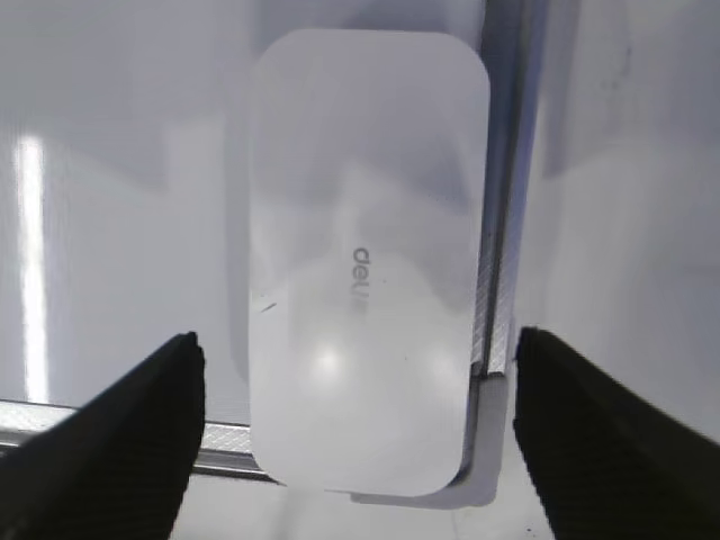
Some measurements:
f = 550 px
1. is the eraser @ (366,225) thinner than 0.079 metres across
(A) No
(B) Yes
B
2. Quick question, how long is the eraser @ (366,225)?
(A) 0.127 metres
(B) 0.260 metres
A
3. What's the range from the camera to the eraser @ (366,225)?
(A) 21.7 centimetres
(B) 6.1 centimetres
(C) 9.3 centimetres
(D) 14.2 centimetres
D
